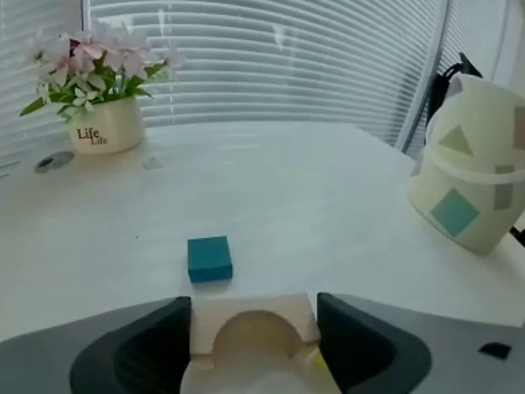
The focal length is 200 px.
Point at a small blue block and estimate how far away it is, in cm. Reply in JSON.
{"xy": [210, 260], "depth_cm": 13.5}
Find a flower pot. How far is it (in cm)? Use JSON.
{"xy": [100, 92], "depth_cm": 20.1}
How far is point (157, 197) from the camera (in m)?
0.204
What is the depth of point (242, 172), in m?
0.260
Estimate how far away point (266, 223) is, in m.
0.191
